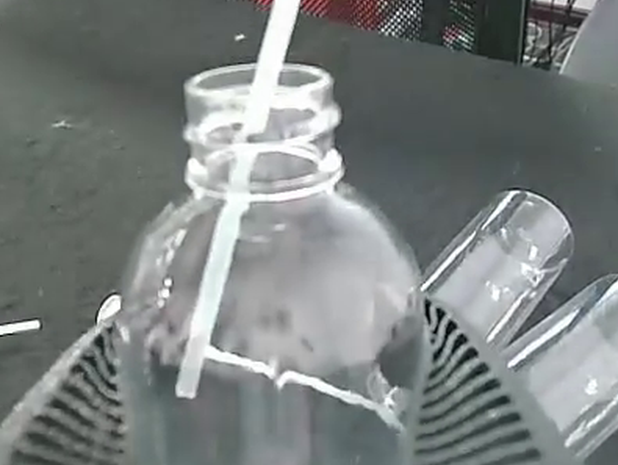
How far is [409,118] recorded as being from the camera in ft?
1.276

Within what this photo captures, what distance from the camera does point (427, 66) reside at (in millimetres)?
429

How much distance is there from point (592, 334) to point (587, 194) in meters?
0.088

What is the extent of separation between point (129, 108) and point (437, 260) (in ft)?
0.694

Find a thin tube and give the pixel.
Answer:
(277, 11)

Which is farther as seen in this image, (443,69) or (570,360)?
(443,69)

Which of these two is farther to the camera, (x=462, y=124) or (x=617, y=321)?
(x=462, y=124)

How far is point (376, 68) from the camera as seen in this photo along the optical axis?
0.431 meters

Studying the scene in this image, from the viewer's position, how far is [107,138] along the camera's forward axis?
15.40 inches

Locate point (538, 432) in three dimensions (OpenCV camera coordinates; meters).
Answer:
(0.036, 0.031, 0.113)

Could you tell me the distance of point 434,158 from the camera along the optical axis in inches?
14.18

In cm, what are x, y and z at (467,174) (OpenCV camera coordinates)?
(7.9, -2.9, 35.0)

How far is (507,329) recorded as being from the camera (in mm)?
278

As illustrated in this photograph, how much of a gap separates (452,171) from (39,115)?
9.48 inches

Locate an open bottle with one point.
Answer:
(277, 403)

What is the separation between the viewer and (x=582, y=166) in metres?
0.349

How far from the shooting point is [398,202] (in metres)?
0.338

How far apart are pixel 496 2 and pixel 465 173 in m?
0.191
